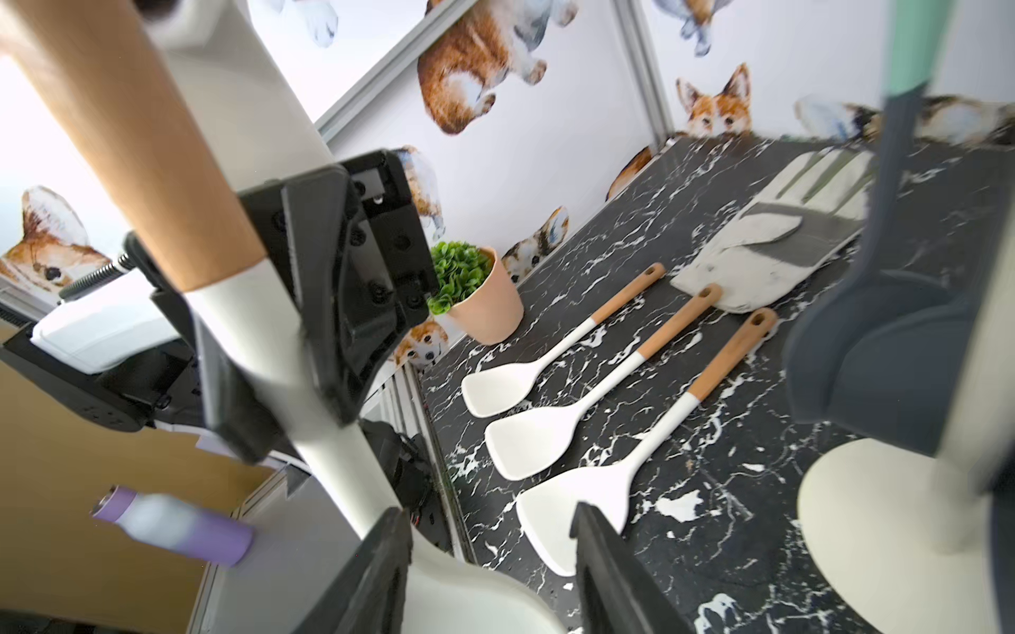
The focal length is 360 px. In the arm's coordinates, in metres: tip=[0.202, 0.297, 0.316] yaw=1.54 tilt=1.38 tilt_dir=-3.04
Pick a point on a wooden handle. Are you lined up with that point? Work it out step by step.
Wooden handle: pixel (763, 318)
Spot straight below the gripper: below the picture
Gap right in the picture ≈ 0.167 m
Gap up in the picture ≈ 0.266 m
Picture right, in the arm's axes = (cos(yaw), sin(yaw)) = (cos(1.54), sin(1.54)) = (0.031, 1.000)
Picture up, in the arm's axes = (-sin(yaw), cos(yaw)) = (-1.000, 0.031)
Move = gap right × picture right + gap up × picture up = 0.167 × (0.031, 1.000) + 0.266 × (-1.000, 0.031) = (-0.261, 0.175) m
Goal = tip + move = (0.202, 0.297) + (-0.261, 0.175) = (-0.059, 0.472) m
Length of the move = √((-0.261)² + 0.175²) = 0.314 m
Lined up (within 0.02 m)? 0.314 ≥ 0.02, so no
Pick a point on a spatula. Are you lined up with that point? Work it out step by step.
Spatula: pixel (597, 485)
Spot straight below the gripper: below the picture
Gap right in the picture ≈ -0.057 m
Gap up in the picture ≈ 0.147 m
Picture right, in the arm's axes = (cos(yaw), sin(yaw)) = (cos(1.54), sin(1.54)) = (0.031, 1.000)
Picture up, in the arm's axes = (-sin(yaw), cos(yaw)) = (-1.000, 0.031)
Move = gap right × picture right + gap up × picture up = -0.057 × (0.031, 1.000) + 0.147 × (-1.000, 0.031) = (-0.149, -0.052) m
Goal = tip + move = (0.202, 0.297) + (-0.149, -0.052) = (0.053, 0.245) m
Length of the move = √((-0.149)² + (-0.052)²) = 0.158 m
Lined up (within 0.02 m)? 0.158 ≥ 0.02, so no
